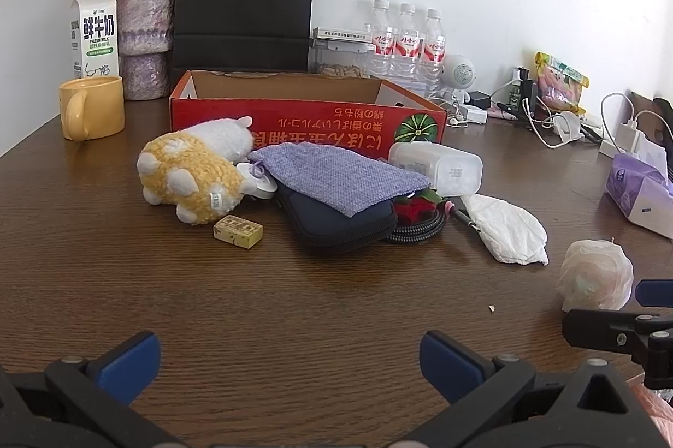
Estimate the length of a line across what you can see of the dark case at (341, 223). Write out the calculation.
Physical span ≈ 7.7 cm
Opposite edges: (288, 215), (390, 232)
Apparent span = √((390 - 288)² + (232 - 215)²) = 103 px
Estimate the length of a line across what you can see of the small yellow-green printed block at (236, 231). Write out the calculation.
Physical span ≈ 3.6 cm
Opposite edges: (214, 224), (260, 239)
Apparent span = √((260 - 214)² + (239 - 224)²) = 48 px
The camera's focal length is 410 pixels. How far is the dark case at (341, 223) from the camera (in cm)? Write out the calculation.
Distance from the camera = focal length × physical span / apparent span = 410 × 7.7 / 103 = 30.7 cm
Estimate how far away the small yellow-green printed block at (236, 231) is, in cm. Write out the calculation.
Distance from the camera = focal length × physical span / apparent span = 410 × 3.6 / 48 = 30.8 cm
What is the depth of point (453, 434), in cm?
6.3
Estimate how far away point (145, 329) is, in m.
0.22
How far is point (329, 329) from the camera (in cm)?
22.8
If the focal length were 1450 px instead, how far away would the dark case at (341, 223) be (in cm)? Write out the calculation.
Distance from the camera = focal length × physical span / apparent span = 1450 × 7.7 / 103 = 108.4 cm
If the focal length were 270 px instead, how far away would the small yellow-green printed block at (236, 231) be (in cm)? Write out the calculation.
Distance from the camera = focal length × physical span / apparent span = 270 × 3.6 / 48 = 20.2 cm
